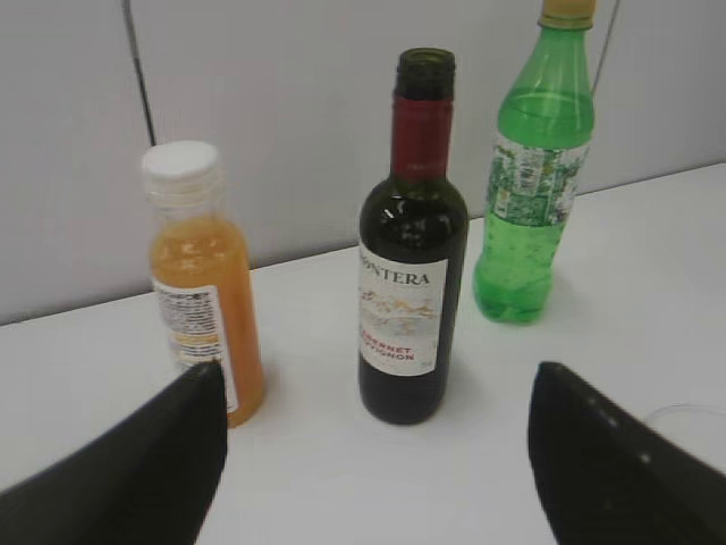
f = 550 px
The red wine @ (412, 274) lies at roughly 25.7 centimeters from the camera.
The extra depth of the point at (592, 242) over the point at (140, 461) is 39.4 centimeters.
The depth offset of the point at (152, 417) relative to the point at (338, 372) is -23.4 centimeters.
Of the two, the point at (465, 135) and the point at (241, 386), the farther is the point at (465, 135).
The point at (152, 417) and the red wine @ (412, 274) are 17.5 centimeters apart.
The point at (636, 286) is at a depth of 42.9 centimeters.
